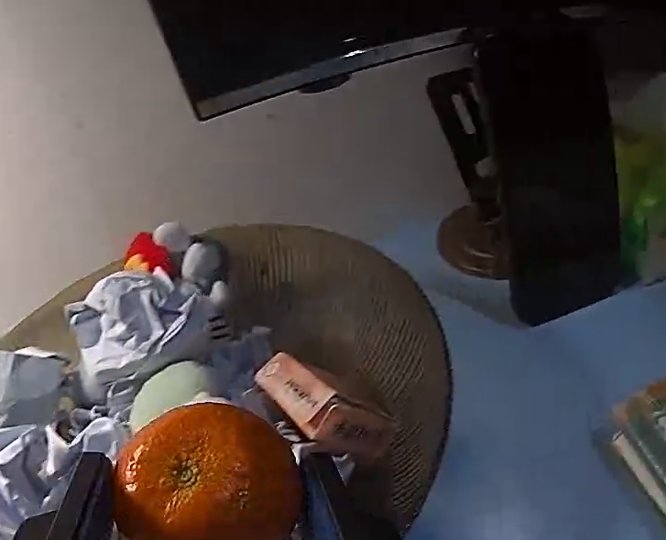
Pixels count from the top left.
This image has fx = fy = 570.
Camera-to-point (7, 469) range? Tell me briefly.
The scene depth at point (7, 469) is 18.5 cm.

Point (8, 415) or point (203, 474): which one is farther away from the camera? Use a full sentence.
Checking point (8, 415) against point (203, 474), the farther from the camera turns out to be point (8, 415).

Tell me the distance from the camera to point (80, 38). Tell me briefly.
The z-distance from the camera to point (80, 38) is 30.5 cm.

